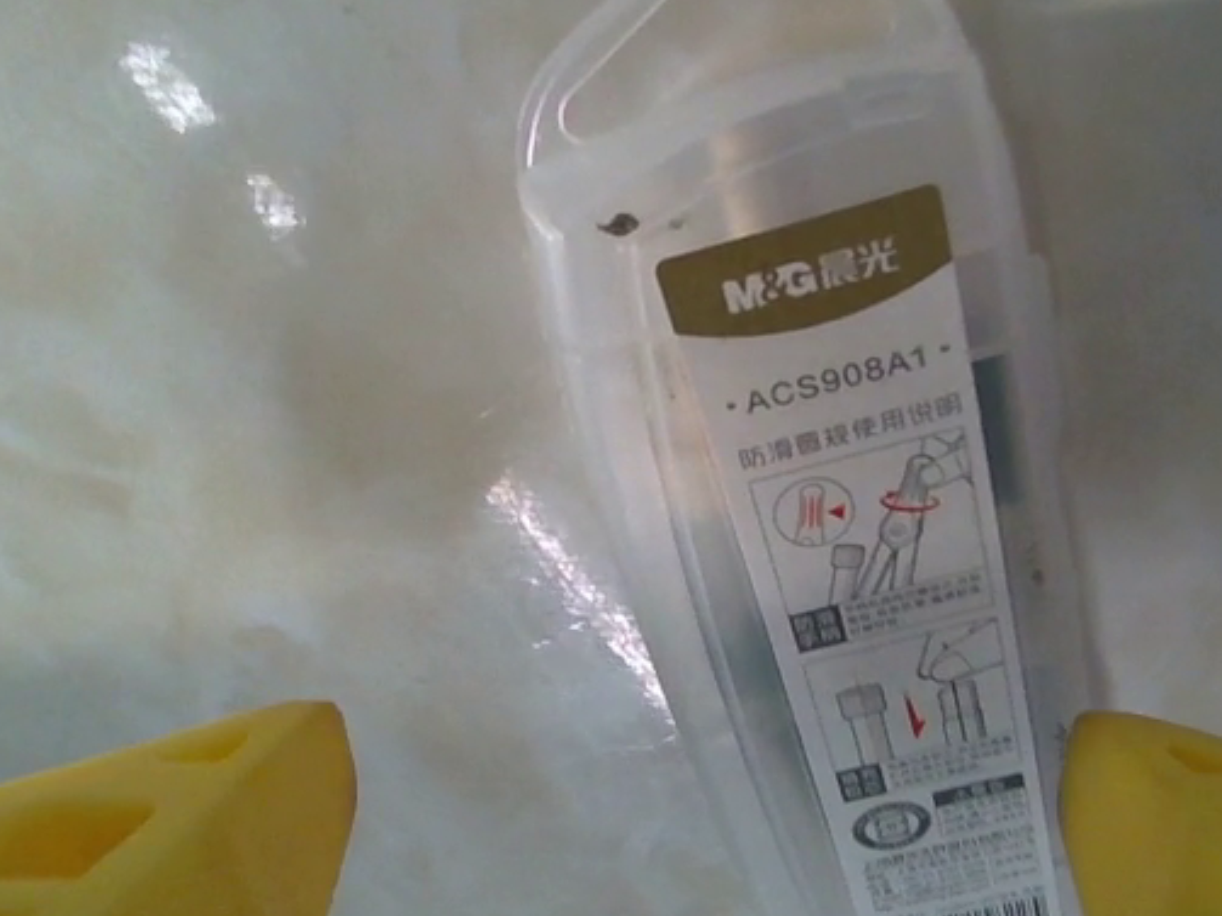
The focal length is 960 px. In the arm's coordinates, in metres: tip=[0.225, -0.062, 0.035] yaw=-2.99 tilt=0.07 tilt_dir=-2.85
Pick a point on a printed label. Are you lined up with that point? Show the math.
Printed label: pixel (836, 545)
Where the gripper would land: (692, 596)
Offset right in the picture: about 0.013 m
Offset up in the picture: about 0.019 m
Picture right, in the arm's axes = (cos(yaw), sin(yaw)) = (cos(-2.99), sin(-2.99)) = (-0.989, -0.151)
Picture up, in the arm's axes = (-sin(yaw), cos(yaw)) = (0.151, -0.989)
Move = offset right * picture right + offset up * picture up = 0.013 * (-0.989, -0.151) + 0.019 * (0.151, -0.989) = (-0.010, -0.021) m
Target = tip + move = (0.225, -0.062) + (-0.010, -0.021) = (0.215, -0.083) m
Distance to move = sqrt((-0.010)^2 + (-0.021)^2) = 0.023 m
Lined up (within 0.02 m)? 0.023 >= 0.02, so no
